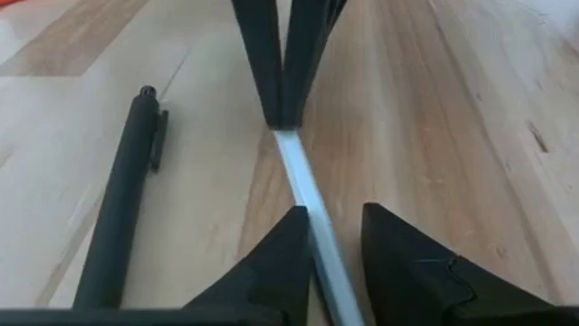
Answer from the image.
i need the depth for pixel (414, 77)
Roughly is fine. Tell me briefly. Looks like 17 cm.
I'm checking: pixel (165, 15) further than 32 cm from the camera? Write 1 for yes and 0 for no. 0
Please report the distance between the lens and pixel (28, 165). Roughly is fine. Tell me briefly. It's about 14 cm away.
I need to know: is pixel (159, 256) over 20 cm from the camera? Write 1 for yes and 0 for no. 0
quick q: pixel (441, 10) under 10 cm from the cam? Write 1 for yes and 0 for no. 0
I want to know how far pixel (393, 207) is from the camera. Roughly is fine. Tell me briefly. Looks like 12 cm.
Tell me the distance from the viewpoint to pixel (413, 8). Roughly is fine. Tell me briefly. It's 22 cm away.
